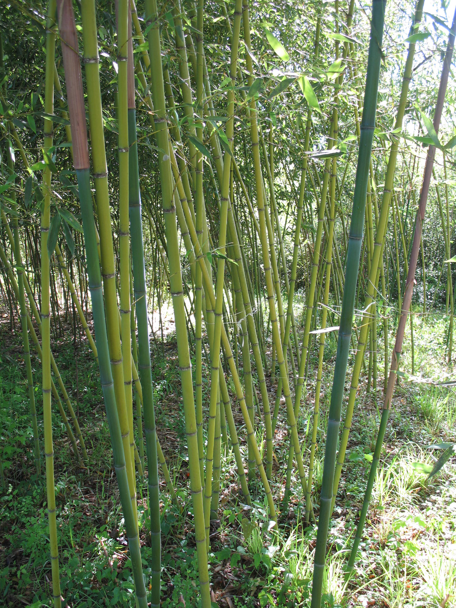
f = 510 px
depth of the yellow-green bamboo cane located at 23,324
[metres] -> The depth is 2.644 m.
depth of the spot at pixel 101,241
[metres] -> The depth is 1.528 m.
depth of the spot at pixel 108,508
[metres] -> The depth is 2.793 m.
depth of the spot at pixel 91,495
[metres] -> The depth is 2.912 m.
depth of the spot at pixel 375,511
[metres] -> The depth is 2.730 m.
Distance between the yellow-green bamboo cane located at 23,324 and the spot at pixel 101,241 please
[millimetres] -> approx 1337 mm
